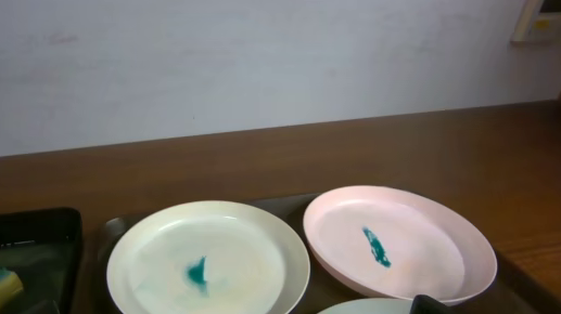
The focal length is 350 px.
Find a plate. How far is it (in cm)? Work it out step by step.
Pixel: (208, 267)
Edges: (107, 274), (308, 274)
Apparent size = 308 - 107 = 201 px
Actual size ≈ 18.5 cm
Depth = focal length * actual size / apparent size = 350 * 18.5 / 201 = 32.2 cm
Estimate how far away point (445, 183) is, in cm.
50.5
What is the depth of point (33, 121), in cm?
54.7
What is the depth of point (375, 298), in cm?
31.6
